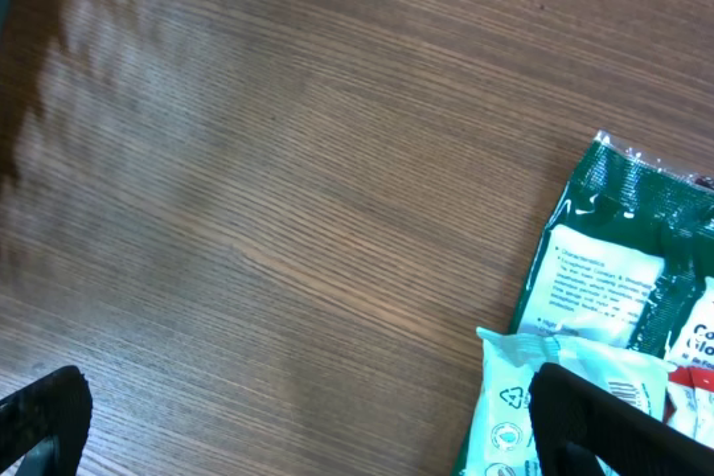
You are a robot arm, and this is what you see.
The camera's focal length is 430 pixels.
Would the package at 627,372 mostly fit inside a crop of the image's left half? no
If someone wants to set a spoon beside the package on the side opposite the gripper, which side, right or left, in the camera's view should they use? right
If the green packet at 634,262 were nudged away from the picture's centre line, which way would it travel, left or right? right
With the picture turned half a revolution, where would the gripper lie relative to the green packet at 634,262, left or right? right
